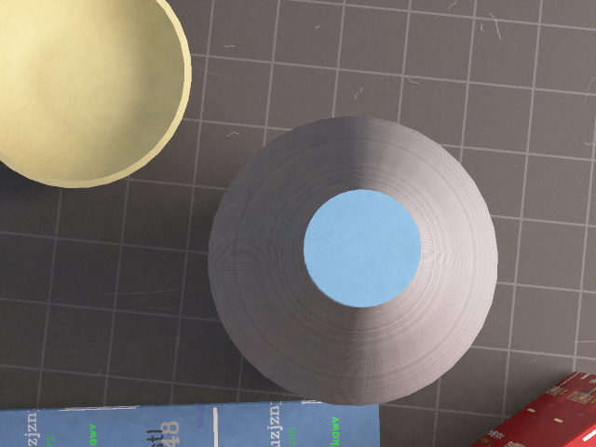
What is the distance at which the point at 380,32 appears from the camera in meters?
0.731

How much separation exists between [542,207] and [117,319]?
196mm

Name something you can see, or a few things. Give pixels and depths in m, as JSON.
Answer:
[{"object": "bowl", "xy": [88, 87], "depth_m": 0.726}]

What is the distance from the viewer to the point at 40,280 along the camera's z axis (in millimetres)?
724

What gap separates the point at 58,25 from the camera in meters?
0.727

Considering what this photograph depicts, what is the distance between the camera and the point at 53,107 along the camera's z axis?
0.725 m

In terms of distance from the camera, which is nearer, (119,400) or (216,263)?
(216,263)

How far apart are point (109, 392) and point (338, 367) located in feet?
0.895

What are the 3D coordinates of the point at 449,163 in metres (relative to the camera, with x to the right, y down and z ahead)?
(0.045, -0.018, 0.488)

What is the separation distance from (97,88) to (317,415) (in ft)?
0.576

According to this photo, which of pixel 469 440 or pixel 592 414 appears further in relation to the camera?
pixel 469 440

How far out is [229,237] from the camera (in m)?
0.480

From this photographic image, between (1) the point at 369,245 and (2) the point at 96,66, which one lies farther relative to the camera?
(2) the point at 96,66

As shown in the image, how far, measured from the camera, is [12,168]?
27.55 inches

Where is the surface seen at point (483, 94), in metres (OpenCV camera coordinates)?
(0.083, -0.058, 0.729)

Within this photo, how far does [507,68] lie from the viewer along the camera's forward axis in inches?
28.73

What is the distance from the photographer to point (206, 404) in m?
0.720

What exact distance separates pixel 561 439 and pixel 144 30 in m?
0.269
